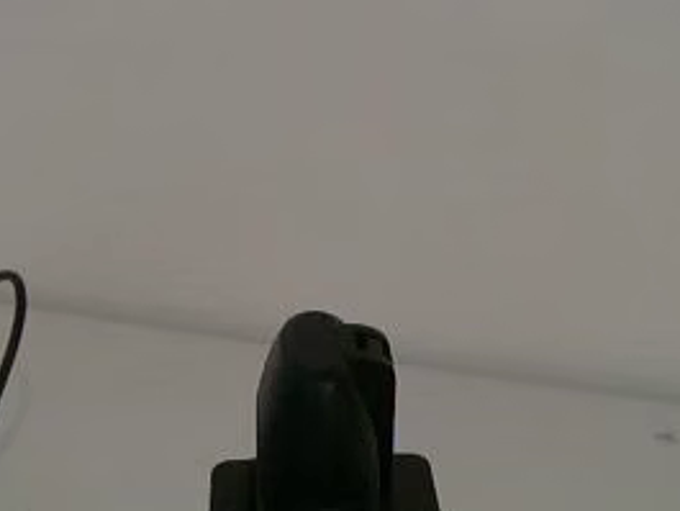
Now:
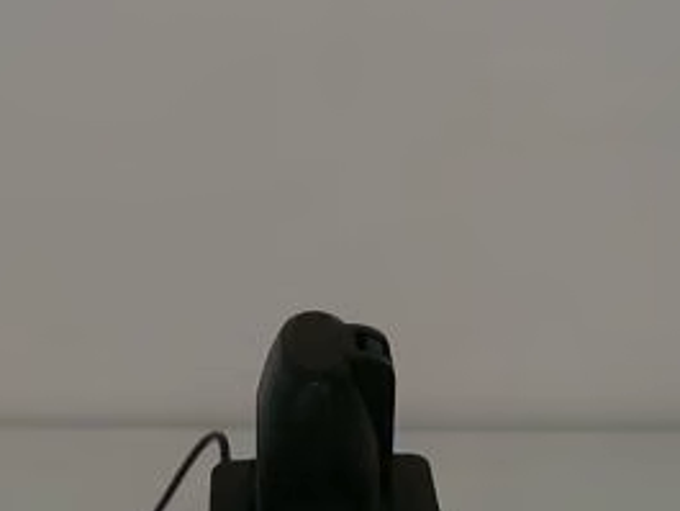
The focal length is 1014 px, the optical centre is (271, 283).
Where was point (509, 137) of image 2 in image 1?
[398, 42]
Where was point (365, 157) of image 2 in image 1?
[247, 34]
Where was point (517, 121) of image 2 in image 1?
[409, 27]
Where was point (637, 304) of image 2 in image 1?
[484, 243]
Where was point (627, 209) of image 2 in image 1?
[496, 142]
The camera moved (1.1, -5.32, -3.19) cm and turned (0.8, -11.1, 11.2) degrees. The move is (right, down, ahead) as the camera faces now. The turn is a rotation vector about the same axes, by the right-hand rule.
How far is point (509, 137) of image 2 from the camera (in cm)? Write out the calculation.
Match in image 1: (398, 42)
Lens distortion: small
With the camera's turn undone = (398, 42) rotated by (-0.8, 11.1, -11.2) degrees = (552, 7)
Parallax in y = 7 − 137 = -130 px
Pixels from centre = 7 − 283 = -276 px
Depth = (focal length × move down − pixels from centre × move ahead) / parallax = (1014 × (-5.32) − (-276) × (-3.19)) / (-130) = (-5394.48 − 880.44) / (-130) = -6274.92 / (-130) = 48.3 cm
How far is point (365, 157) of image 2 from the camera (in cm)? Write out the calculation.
Match in image 1: (247, 34)
Lens distortion: small
With the camera's turn undone = (247, 34) rotated by (-0.8, 11.1, -11.2) degrees = (396, 37)
Parallax in y = 37 − 157 = -120 px
Pixels from centre = 37 − 283 = -246 px
Depth = (focal length × move down − pixels from centre × move ahead) / parallax = (1014 × (-5.32) − (-246) × (-3.19)) / (-120) = (-5394.48 − 784.74) / (-120) = -6179.22 / (-120) = 51.5 cm
